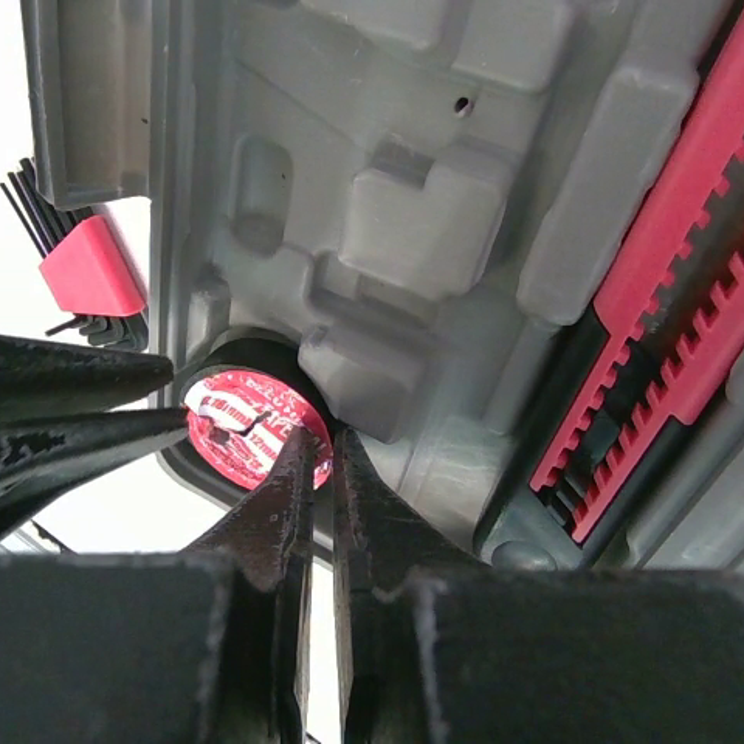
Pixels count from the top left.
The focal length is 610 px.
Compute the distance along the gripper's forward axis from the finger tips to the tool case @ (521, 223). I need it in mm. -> 5 millimeters
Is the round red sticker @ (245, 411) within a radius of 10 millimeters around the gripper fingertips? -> no
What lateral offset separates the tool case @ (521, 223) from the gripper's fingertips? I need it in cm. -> 3.5 centimeters to the right
